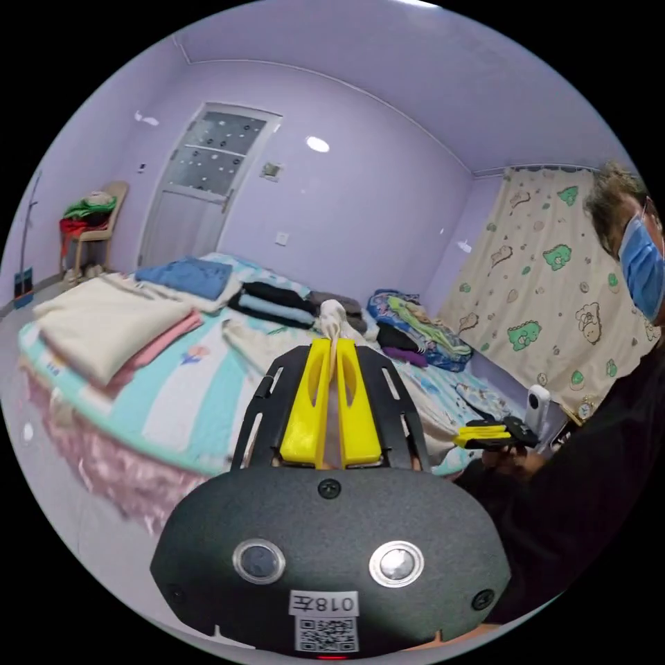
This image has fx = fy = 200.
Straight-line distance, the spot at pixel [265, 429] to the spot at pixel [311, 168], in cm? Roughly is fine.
192 centimeters or so.
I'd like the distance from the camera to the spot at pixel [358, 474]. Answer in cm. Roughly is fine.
Approximately 5 centimeters.
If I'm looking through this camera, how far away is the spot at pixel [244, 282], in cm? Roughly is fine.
About 73 centimeters from the camera.
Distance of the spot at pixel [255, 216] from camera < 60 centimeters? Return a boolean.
False
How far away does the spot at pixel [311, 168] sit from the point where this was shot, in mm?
Looks like 1276 millimeters.
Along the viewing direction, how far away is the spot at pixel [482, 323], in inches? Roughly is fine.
It's roughly 50 inches from the lens.
